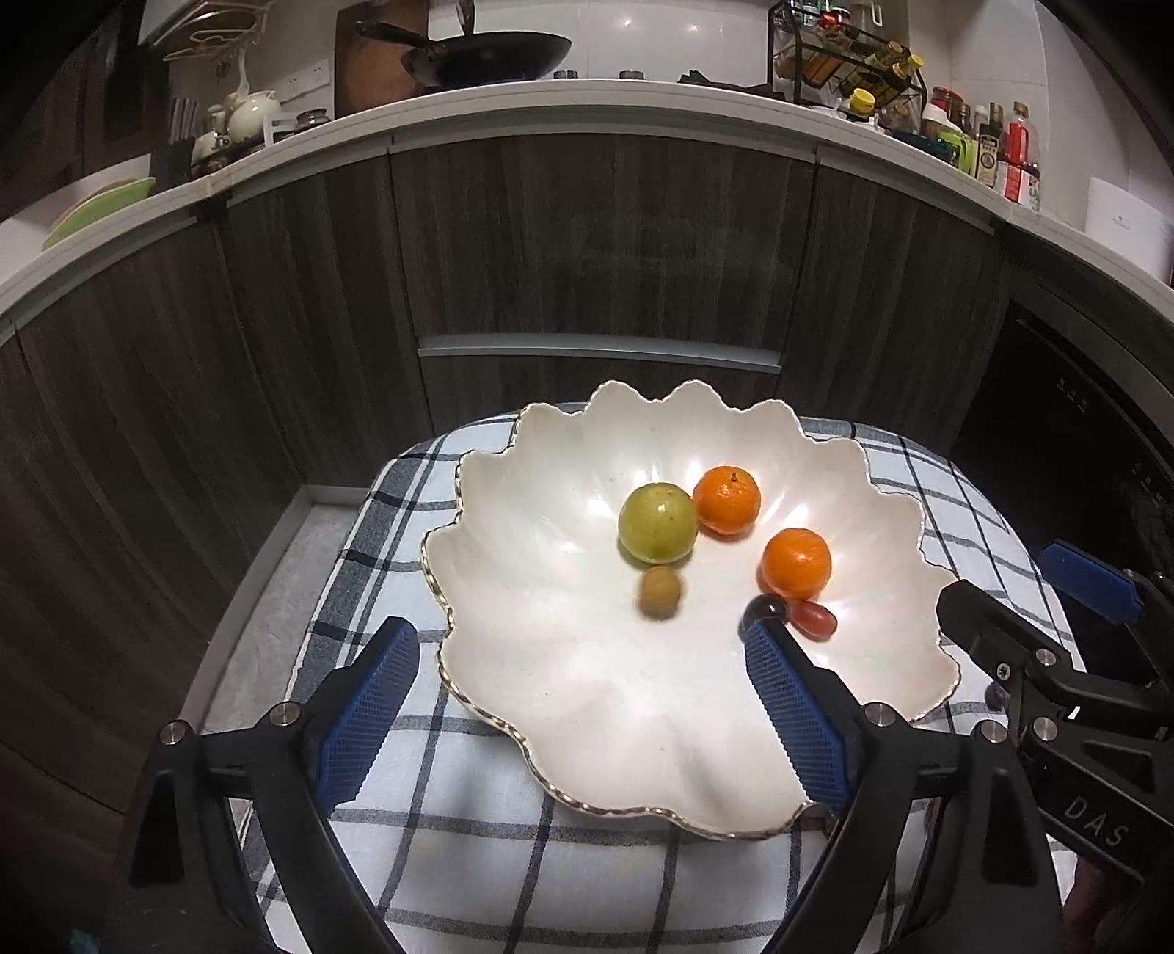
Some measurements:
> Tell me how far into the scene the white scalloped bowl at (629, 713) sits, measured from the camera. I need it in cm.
It's roughly 20.3 centimeters from the lens.
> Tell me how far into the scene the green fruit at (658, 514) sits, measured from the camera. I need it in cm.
It's roughly 25.0 centimeters from the lens.
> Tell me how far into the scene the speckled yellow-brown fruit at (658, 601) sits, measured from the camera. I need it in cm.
It's roughly 24.1 centimeters from the lens.
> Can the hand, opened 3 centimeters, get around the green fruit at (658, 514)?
no
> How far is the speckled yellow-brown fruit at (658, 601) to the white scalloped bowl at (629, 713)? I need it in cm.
6.5 centimeters or so.
